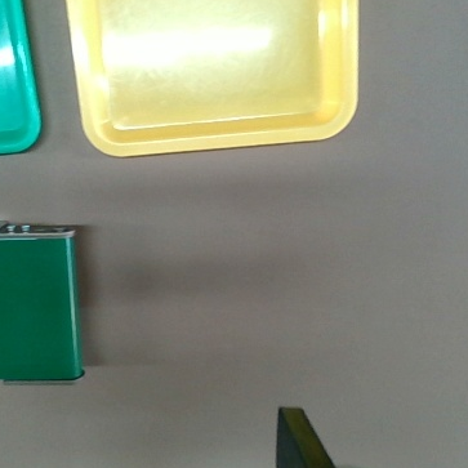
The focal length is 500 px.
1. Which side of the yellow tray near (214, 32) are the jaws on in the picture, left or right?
left
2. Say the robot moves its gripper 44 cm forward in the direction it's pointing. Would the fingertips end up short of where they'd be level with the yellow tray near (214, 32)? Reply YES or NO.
NO
